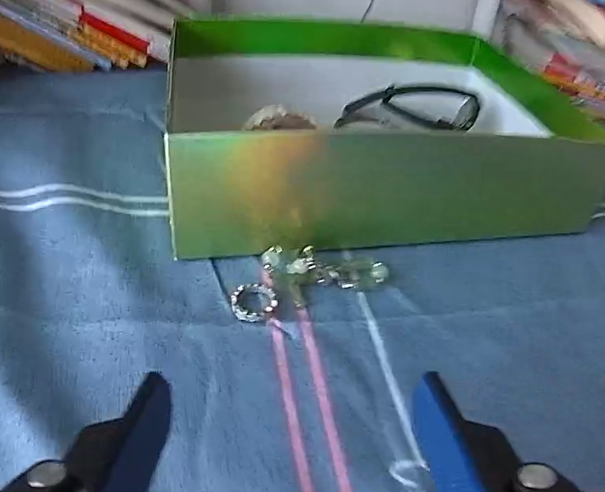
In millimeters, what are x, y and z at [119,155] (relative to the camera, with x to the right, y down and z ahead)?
(-126, -63, 318)

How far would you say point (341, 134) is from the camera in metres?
0.22

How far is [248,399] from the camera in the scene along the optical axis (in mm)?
192

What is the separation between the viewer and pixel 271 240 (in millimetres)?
251

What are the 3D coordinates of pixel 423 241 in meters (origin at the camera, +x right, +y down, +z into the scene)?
(0.069, -0.003, 0.274)

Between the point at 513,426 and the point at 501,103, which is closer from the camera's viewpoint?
the point at 513,426

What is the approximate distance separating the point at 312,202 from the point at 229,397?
4.01 inches

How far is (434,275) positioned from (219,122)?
0.18 meters

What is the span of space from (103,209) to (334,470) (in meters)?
0.20

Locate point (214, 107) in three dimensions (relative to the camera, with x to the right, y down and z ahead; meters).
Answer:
(-0.064, -0.101, 0.345)

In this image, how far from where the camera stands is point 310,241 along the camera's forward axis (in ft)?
0.84

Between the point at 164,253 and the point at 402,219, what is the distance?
0.13 m

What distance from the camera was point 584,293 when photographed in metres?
0.26

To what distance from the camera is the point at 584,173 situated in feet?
0.87

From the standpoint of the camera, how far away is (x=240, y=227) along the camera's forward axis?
240 millimetres

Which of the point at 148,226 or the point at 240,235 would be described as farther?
the point at 148,226

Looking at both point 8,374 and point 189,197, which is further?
point 189,197

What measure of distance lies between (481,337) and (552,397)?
47mm

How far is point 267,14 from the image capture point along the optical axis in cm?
56.5

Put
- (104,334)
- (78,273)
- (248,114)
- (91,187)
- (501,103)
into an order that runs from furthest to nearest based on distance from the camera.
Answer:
(501,103), (248,114), (91,187), (78,273), (104,334)

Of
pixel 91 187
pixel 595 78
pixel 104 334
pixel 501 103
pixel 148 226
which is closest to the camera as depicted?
pixel 104 334

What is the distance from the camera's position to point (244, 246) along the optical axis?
0.818 ft

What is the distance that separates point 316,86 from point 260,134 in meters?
0.20
